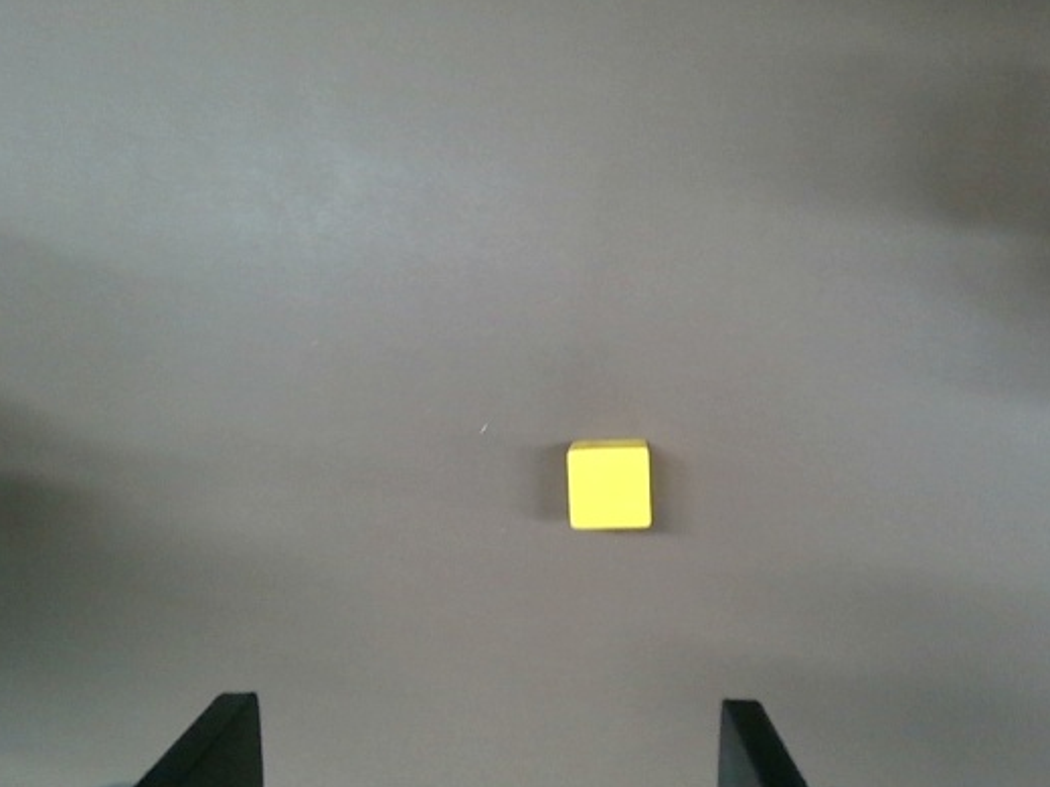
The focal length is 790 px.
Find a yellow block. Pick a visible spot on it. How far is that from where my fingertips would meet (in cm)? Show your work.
Where the fingertips would meet: pixel (497, 719), depth ≈ 16.4 cm
Yellow block: pixel (609, 472), depth ≈ 48.0 cm
Ahead = object depth - fingertip depth = 48.0 - 16.4 = 31.6 cm
Right of the fingertips ≈ 4.8 cm
Down from the fingertips ≈ -3.6 cm
Distance = √(ahead² + right² + down²) = √(31.6² + 4.8² + (-3.6)²) = 32.2 cm
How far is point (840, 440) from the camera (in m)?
0.510
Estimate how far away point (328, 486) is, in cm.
55.0
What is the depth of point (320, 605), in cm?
56.1
